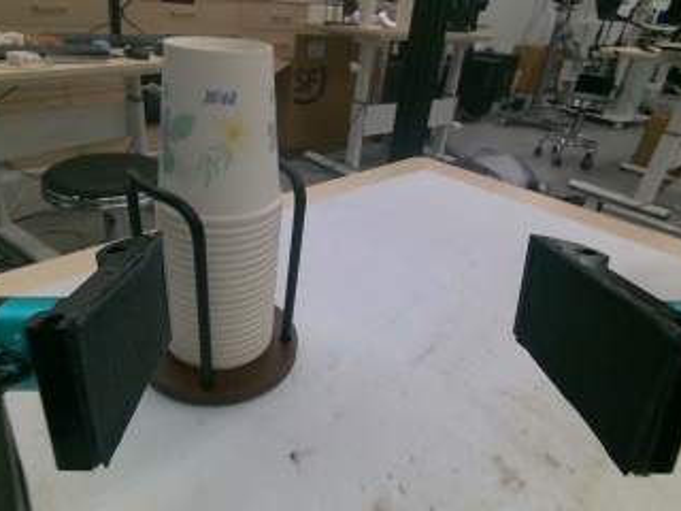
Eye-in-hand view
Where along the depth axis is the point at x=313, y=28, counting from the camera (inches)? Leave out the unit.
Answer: 90.6
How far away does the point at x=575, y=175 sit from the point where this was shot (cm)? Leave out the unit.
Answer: 303.4
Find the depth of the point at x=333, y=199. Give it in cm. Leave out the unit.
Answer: 57.7
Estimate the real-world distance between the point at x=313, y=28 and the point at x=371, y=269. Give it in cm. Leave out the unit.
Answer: 219.8
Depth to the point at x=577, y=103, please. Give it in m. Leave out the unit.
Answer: 3.249
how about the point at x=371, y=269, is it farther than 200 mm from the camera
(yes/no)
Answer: yes
